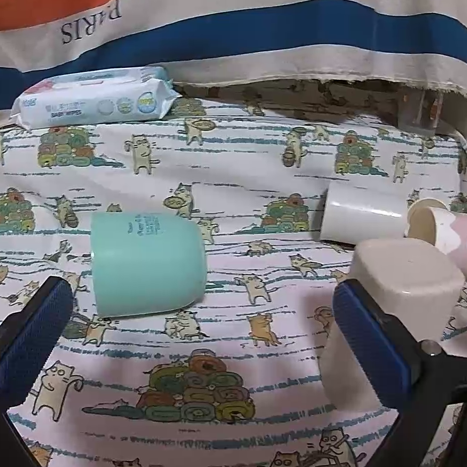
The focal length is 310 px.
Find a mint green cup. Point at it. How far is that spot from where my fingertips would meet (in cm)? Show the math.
Where the fingertips would meet: at (199, 270), depth ≈ 13.1 cm
Mint green cup: at (147, 259), depth ≈ 22.6 cm
Ahead = object depth − fingertip depth = 22.6 − 13.1 = 9.5 cm
Right of the fingertips ≈ -3.9 cm
Down from the fingertips ≈ 1.7 cm
Straight-line distance = √(ahead² + right² + down²) = √(9.5² + (-3.9)² + 1.7²) = 10.4 cm
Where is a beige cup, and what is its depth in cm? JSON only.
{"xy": [460, 236], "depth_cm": 24.6}
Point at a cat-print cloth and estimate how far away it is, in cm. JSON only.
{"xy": [203, 404], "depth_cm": 16.9}
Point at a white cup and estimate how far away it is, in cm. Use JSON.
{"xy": [357, 213], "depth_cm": 35.2}
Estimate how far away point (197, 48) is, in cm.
41.1
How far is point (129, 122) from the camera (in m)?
0.37
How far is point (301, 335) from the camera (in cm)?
23.2
